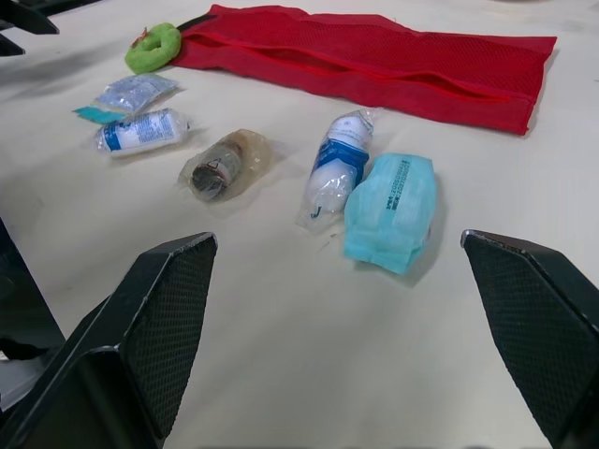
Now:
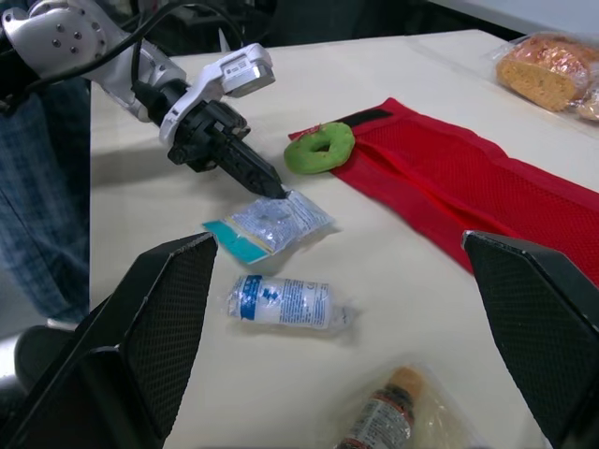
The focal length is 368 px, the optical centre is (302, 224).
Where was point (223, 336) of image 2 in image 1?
[102, 171]
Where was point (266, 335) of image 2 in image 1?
[136, 160]
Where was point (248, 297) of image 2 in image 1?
[109, 131]
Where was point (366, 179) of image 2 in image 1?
[198, 57]
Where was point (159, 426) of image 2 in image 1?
on the gripper
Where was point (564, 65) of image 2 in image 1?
out of view
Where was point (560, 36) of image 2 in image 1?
out of view
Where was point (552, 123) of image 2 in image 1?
out of view
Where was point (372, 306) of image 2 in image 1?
[213, 122]
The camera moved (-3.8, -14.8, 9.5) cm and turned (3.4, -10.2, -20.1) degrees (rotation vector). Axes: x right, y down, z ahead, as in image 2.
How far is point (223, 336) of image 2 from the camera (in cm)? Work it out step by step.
Match in image 1: (102, 171)
Lens distortion: small
Corrected for the turn = (102, 171) rotated by (-3.4, 10.2, 20.1) degrees = (204, 146)
Shift in y = 146 - 336 = -190 px
Pixels from centre = 146 - 224 = -78 px
Depth = (focal length * move down - pixels from centre * move ahead) / shift = (368 * (-14.8) - (-78) * 9.5) / (-190) = (-5446.4 - (-741)) / (-190) = -4705.4 / (-190) = 24.8 cm
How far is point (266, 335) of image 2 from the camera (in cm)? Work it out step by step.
Match in image 1: (136, 160)
Lens distortion: small
Corrected for the turn = (136, 160) rotated by (-3.4, 10.2, 20.1) degrees = (236, 146)
Shift in y = 146 - 335 = -189 px
Pixels from centre = 146 - 224 = -78 px
Depth = (focal length * move down - pixels from centre * move ahead) / shift = (368 * (-14.8) - (-78) * 9.5) / (-189) = (-5446.4 - (-741)) / (-189) = -4705.4 / (-189) = 24.9 cm
